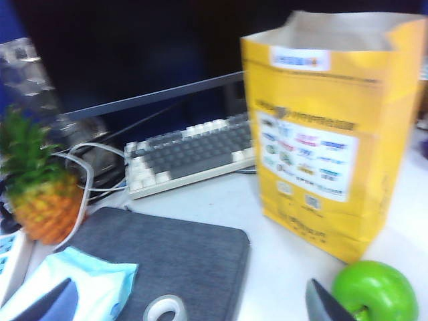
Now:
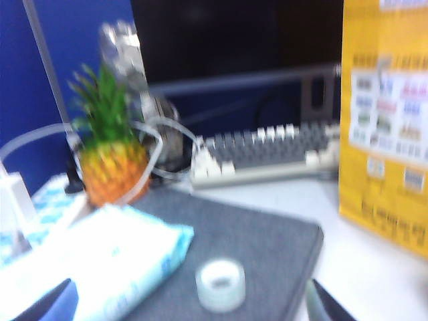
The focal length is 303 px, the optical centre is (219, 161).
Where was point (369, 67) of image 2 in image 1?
[270, 111]
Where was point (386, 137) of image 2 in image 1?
[288, 167]
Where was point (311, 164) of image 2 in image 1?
[239, 162]
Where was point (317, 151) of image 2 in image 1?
[243, 150]
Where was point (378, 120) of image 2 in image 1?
[281, 153]
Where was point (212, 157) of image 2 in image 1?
[146, 168]
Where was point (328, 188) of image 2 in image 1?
[254, 183]
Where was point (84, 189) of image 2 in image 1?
[21, 229]
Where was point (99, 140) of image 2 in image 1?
[23, 184]
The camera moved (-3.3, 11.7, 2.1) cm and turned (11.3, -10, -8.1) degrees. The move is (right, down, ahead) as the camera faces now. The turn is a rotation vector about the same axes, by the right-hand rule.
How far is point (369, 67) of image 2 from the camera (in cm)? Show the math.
In image 1: (270, 111)
Lens distortion: small
With the camera's turn undone = (270, 111) rotated by (-11.3, 10, 8.1) degrees = (328, 182)
Parallax in y = 182 - 67 = 115 px
Pixels from centre = 182 - 161 = 21 px
Depth = (focal length * move down - pixels from centre * move ahead) / parallax = (303 * 11.7 - 21 * 2.1) / 115 = (3545.1 - 44.1) / 115 = 3501 / 115 = 30.4 cm
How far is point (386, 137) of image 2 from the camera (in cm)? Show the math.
In image 1: (288, 167)
Lens distortion: small
With the camera's turn undone = (288, 167) rotated by (-11.3, 10, 8.1) degrees = (343, 245)
Parallax in y = 245 - 137 = 108 px
Pixels from centre = 245 - 161 = 84 px
Depth = (focal length * move down - pixels from centre * move ahead) / parallax = (303 * 11.7 - 84 * 2.1) / 108 = (3545.1 - 176.4) / 108 = 3368.7 / 108 = 31.2 cm
